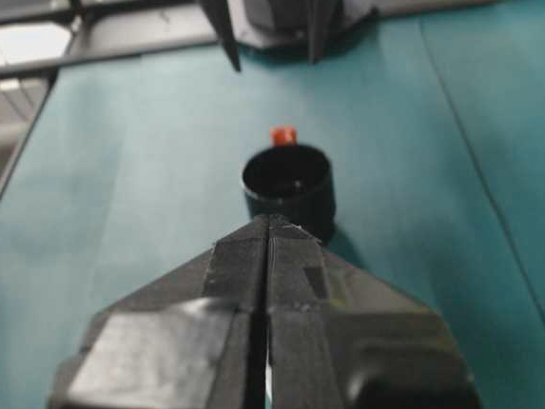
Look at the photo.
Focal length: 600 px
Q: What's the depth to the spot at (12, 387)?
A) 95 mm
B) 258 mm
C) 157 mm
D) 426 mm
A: D
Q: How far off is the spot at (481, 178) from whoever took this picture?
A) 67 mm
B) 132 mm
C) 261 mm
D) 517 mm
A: D
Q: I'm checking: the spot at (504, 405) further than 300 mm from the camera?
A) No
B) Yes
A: B
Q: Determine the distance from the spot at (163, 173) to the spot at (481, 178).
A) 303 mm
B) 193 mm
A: A
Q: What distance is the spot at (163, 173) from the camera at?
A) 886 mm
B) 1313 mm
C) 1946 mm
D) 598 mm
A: D
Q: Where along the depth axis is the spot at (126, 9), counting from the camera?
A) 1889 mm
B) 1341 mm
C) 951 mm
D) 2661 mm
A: C
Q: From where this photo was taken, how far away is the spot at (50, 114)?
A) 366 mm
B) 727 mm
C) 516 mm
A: B
